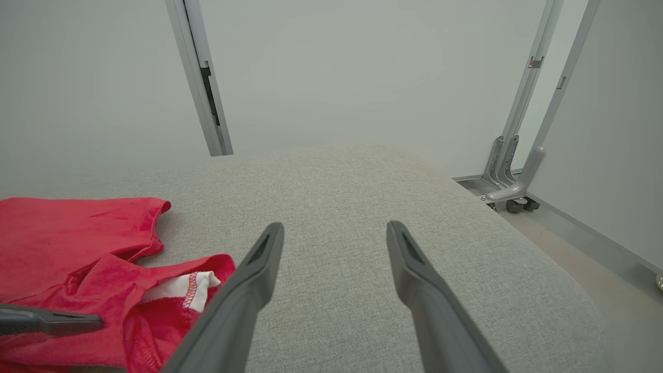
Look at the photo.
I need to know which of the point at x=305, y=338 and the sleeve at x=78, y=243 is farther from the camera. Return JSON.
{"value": "sleeve at x=78, y=243"}
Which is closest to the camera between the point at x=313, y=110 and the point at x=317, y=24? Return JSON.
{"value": "point at x=317, y=24"}
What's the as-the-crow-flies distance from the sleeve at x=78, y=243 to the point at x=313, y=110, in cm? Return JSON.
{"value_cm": 51.1}
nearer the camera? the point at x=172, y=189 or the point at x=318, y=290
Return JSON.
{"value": "point at x=318, y=290"}
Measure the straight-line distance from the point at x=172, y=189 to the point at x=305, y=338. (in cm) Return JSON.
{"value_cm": 26.6}
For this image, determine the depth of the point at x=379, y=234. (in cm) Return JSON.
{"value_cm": 27.8}
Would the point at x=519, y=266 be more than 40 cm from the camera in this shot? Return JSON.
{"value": false}
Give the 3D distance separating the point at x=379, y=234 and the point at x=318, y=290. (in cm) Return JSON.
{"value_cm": 9.4}
